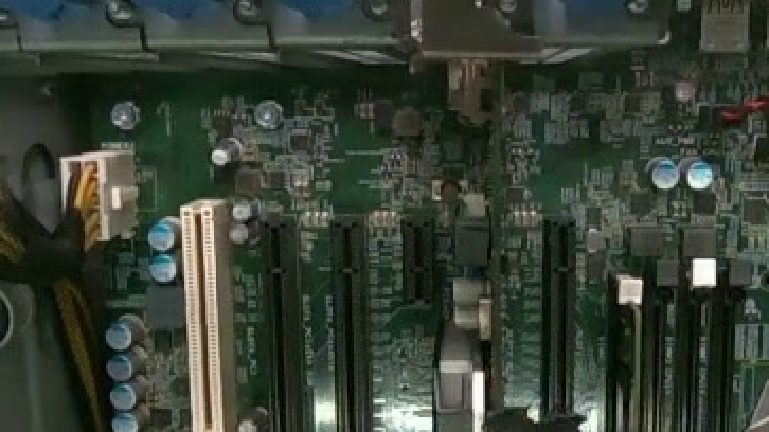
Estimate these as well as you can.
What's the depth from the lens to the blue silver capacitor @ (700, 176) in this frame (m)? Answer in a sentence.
The distance between the lens and the blue silver capacitor @ (700, 176) is 0.235 meters.
